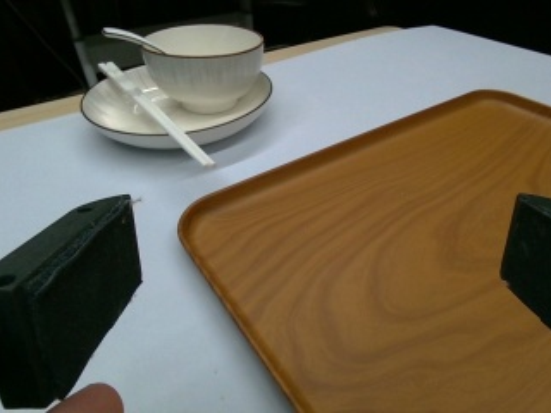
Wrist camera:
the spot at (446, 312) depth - 20.0cm
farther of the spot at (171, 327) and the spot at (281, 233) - the spot at (281, 233)
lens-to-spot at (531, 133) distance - 34.7cm
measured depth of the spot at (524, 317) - 19.5cm
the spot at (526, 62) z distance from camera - 50.4cm
